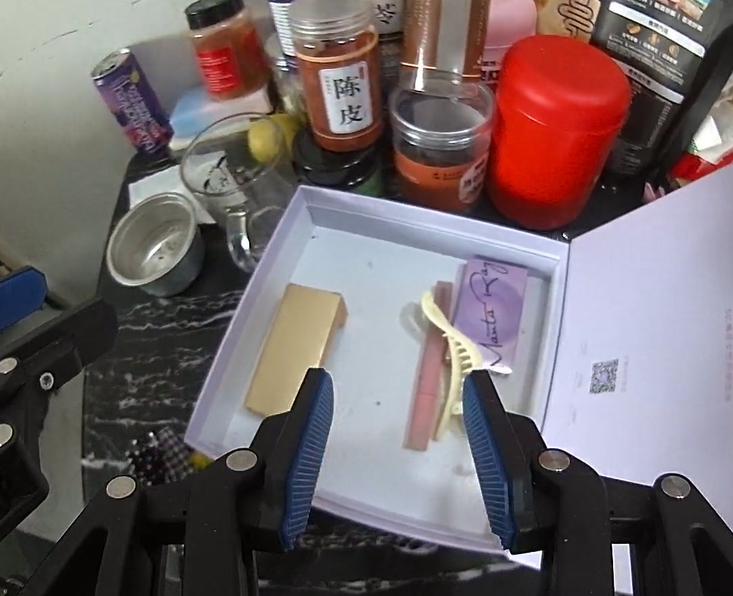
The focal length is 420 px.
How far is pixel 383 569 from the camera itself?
0.840 feet

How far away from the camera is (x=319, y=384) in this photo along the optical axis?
0.373 feet

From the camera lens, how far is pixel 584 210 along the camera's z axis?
356 mm

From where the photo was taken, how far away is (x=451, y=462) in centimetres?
28.1

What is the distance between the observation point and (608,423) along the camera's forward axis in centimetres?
18.4

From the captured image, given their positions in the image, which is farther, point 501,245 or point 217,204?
point 501,245

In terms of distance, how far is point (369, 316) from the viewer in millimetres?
336

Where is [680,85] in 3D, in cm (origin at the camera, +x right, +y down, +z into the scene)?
(24.5, -16.5, 22.7)

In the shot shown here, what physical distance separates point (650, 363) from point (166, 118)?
53.9 cm

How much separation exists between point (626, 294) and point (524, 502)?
191 mm

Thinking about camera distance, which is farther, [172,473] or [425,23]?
[172,473]

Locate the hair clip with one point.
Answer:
(460,370)

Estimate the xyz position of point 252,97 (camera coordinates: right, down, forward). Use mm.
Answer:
(-122, -205, 387)

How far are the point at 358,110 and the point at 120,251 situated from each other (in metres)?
0.26

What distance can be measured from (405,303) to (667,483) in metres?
0.28

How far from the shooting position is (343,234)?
1.220 ft

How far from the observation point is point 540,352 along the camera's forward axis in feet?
0.97
